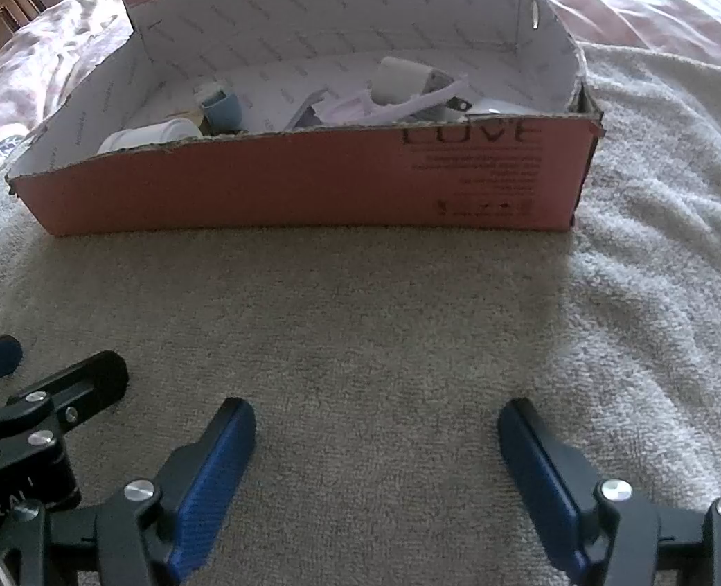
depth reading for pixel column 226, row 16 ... 23.8 cm
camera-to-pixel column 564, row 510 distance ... 6.7 cm
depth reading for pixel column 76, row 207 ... 17.4 cm
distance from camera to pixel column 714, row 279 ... 12.6 cm
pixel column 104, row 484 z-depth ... 11.9 cm
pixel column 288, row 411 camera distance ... 12.7 cm
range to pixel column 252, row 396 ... 13.1 cm
